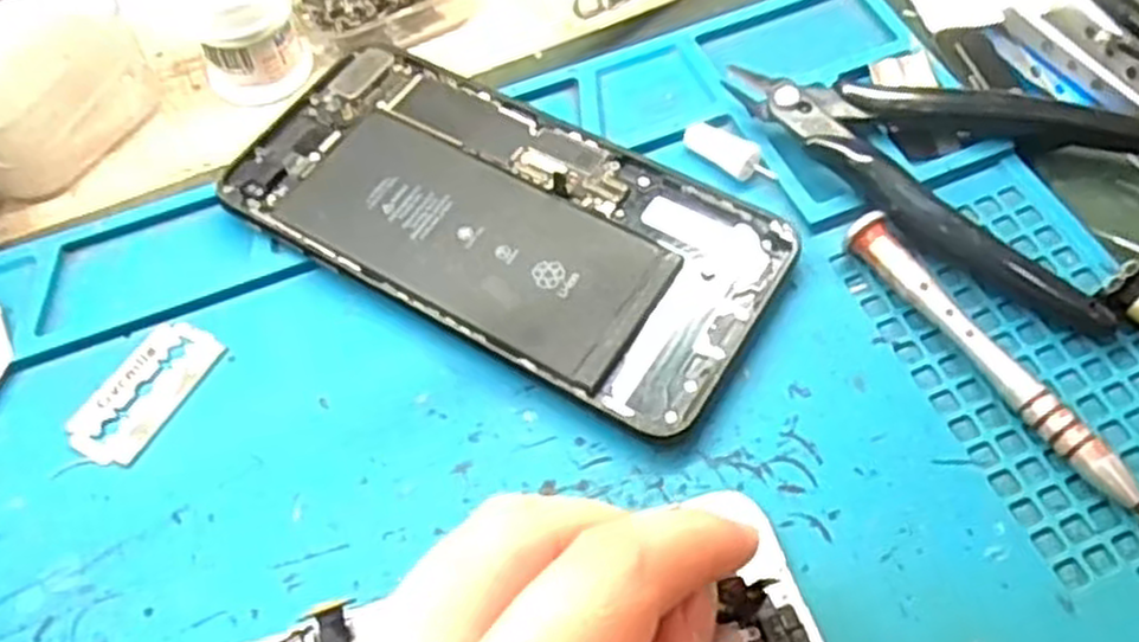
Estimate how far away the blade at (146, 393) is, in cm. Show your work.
Edges: (197, 327), (85, 458)
Actual span across the line of sight ≈ 4.5 cm
Span in the image = √((197 - 85)² + (458 - 327)²) = 172 px
Focal length ≈ 940 px
Distance = focal length × actual span / span in the image = 940 × 4.5 / 172 = 24.6 cm
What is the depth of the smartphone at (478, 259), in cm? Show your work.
Edges: (295, 103), (745, 344)
Actual span across the line of sight ≈ 14.5 cm
Span in the image = √((745 - 295)² + (344 - 103)²) = 510 px
Distance = focal length × actual span / span in the image = 940 × 14.5 / 510 = 26.7 cm
